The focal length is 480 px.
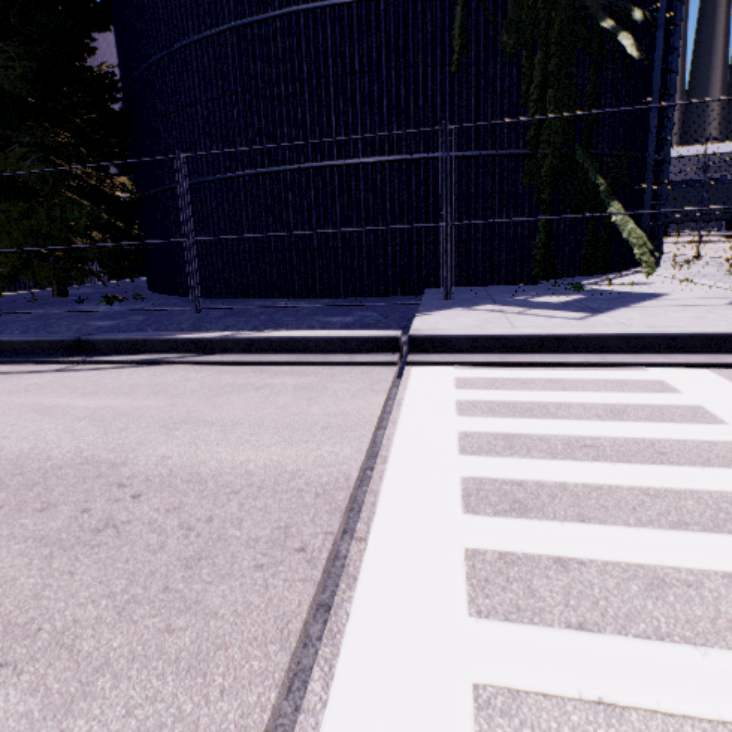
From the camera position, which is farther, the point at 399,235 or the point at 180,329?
the point at 399,235

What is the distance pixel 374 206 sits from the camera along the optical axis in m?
10.3

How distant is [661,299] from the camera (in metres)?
7.69

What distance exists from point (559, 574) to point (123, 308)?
441 inches

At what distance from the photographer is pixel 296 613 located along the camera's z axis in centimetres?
194

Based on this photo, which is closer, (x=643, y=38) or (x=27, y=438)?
(x=27, y=438)

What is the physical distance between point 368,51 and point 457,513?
32.8 feet

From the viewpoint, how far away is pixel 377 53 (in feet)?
31.1

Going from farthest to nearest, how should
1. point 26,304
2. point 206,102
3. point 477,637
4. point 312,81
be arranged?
point 26,304 > point 206,102 > point 312,81 > point 477,637

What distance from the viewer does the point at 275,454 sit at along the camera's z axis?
3.33 meters

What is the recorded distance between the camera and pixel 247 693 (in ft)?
5.28

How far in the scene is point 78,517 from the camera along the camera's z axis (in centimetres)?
262

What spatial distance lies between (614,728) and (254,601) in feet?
4.21

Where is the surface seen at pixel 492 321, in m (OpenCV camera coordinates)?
(1.64, -0.60, 6.44)

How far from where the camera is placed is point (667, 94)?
460 inches

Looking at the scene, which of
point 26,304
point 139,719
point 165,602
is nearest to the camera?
point 139,719

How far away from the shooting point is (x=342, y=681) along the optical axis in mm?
1654

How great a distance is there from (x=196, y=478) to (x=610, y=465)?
2573 millimetres

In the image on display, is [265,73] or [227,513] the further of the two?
[265,73]

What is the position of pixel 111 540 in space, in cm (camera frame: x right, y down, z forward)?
(-131, 89, 241)

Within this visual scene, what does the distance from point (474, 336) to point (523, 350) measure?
0.57 m

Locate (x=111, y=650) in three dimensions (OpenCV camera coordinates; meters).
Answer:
(-0.95, 1.05, 1.77)

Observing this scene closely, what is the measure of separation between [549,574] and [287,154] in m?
10.2
